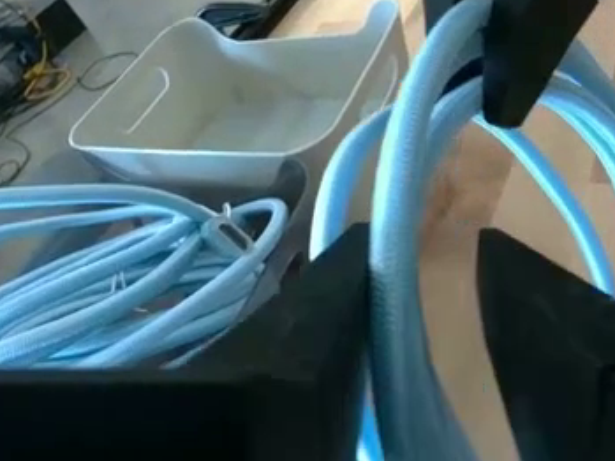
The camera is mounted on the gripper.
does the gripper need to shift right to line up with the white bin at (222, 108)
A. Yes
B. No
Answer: B. No
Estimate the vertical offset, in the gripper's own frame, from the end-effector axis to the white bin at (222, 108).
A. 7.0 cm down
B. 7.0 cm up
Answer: A. 7.0 cm down
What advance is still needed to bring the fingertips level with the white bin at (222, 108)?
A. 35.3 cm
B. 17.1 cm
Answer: A. 35.3 cm
